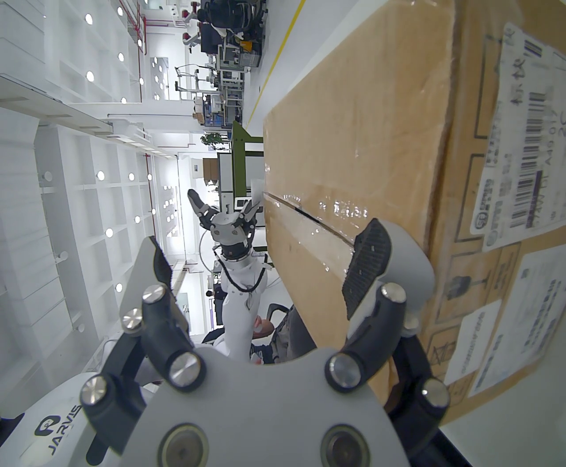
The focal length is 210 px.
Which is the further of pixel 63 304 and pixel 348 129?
pixel 63 304

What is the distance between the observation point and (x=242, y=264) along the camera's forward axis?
1.461 ft

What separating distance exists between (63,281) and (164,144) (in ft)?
14.350

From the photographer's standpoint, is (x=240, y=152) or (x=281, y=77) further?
(x=281, y=77)

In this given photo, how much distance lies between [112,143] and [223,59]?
11.923 ft

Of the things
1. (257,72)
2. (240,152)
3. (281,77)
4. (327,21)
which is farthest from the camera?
(257,72)

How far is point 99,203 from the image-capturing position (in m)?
4.681

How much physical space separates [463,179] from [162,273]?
126 millimetres

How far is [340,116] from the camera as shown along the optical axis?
120 mm

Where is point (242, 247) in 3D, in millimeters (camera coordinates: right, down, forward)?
(-65, 48, 434)

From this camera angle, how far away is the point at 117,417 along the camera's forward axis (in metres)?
0.053

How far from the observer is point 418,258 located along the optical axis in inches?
2.94

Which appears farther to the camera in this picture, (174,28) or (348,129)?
(174,28)

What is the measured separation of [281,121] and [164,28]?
796.2cm

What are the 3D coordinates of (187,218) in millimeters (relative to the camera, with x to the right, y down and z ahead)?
(-2641, -192, 6417)

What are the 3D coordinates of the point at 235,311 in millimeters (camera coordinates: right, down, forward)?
(-86, 193, 466)

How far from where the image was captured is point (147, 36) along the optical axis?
5.482 meters

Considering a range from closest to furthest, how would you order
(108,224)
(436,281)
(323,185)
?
(436,281) < (323,185) < (108,224)

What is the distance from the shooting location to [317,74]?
0.142 metres

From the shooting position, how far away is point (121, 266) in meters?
5.426

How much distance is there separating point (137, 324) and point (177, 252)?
7144mm

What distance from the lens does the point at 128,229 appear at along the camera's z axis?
5698 millimetres

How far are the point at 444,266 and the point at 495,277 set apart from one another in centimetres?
3.4
